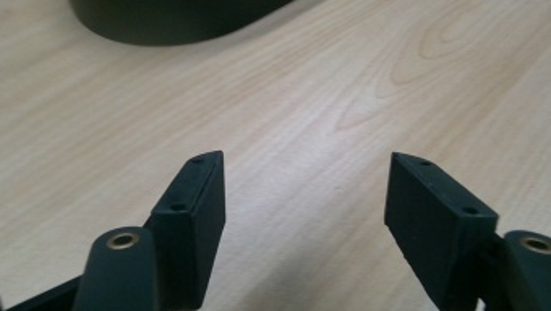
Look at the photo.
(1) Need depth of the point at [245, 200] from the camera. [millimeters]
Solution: Its depth is about 147 mm.
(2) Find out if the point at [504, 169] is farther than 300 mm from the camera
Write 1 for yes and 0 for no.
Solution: 0
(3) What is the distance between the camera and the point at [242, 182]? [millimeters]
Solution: It's roughly 152 mm from the lens.
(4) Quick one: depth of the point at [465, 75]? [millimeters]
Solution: I'd estimate 192 mm.
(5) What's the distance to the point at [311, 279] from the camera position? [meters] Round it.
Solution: 0.13 m or so.
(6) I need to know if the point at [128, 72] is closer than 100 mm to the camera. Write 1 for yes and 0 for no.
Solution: 0
